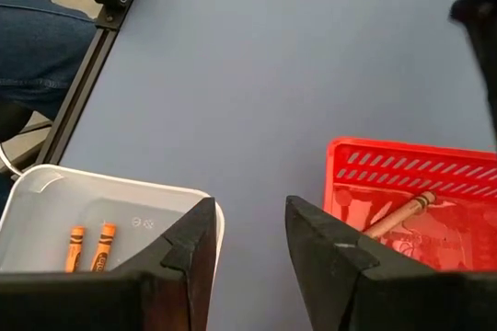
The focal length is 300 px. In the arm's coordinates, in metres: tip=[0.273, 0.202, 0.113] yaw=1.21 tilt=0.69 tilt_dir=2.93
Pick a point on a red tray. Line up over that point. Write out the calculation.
Red tray: pixel (416, 197)
Going straight down, the gripper lands at: (255, 239)
Gap right in the picture ≈ 0.114 m
Gap up in the picture ≈ 0.027 m
Picture right, in the arm's axes = (cos(yaw), sin(yaw)) = (cos(1.21), sin(1.21)) = (0.353, 0.936)
Picture up, in the arm's axes = (-sin(yaw), cos(yaw)) = (-0.936, 0.353)
Move = gap right × picture right + gap up × picture up = 0.114 × (0.353, 0.936) + 0.027 × (-0.936, 0.353) = (0.015, 0.116) m
Target = tip + move = (0.273, 0.202) + (0.015, 0.116) = (0.288, 0.318) m
Distance to move = √(0.015² + 0.116²) = 0.117 m
Lined up before the move (within 0.02 m)? 0.117 ≥ 0.02, so no
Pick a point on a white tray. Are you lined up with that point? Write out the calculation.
White tray: pixel (49, 221)
Going straight down, the gripper lands at: (255, 239)
Gap right in the picture ≈ -0.136 m
Gap up in the picture ≈ 0.009 m
Picture right, in the arm's axes = (cos(yaw), sin(yaw)) = (cos(1.21), sin(1.21)) = (0.353, 0.936)
Picture up, in the arm's axes = (-sin(yaw), cos(yaw)) = (-0.936, 0.353)
Move = gap right × picture right + gap up × picture up = -0.136 × (0.353, 0.936) + 0.009 × (-0.936, 0.353) = (-0.056, -0.124) m
Target = tip + move = (0.273, 0.202) + (-0.056, -0.124) = (0.217, 0.078) m
Distance to move = √((-0.056)² + (-0.124)²) = 0.136 m
Lined up (within 0.02 m)? 0.136 ≥ 0.02, so no
